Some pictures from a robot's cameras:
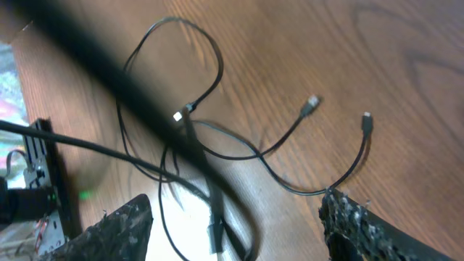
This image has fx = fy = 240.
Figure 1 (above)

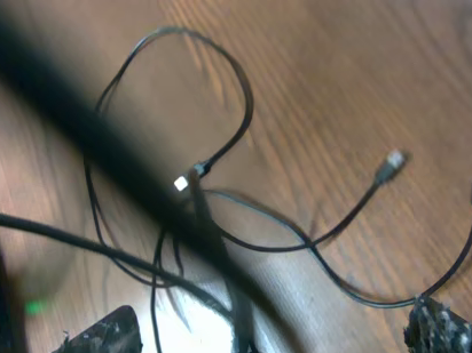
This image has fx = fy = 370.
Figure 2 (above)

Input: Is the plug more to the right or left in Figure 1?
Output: Right
